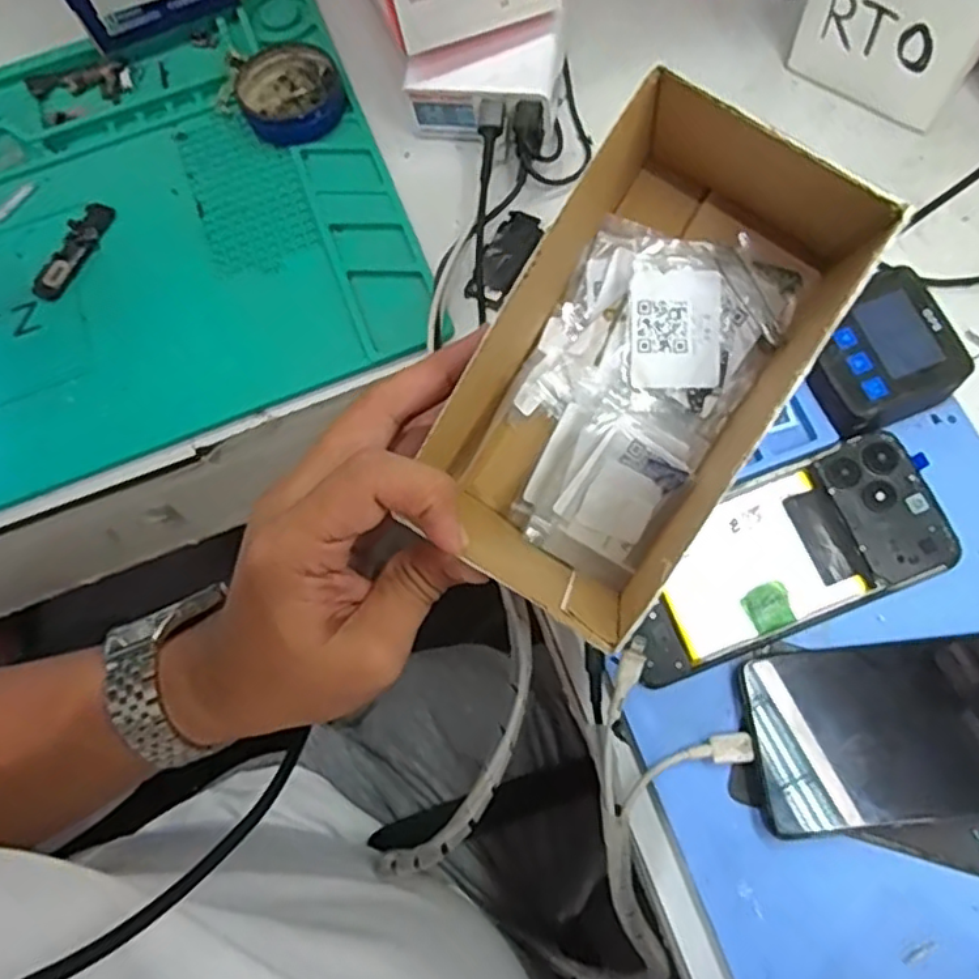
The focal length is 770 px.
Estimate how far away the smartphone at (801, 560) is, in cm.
36.7
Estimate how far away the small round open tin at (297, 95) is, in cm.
47.5
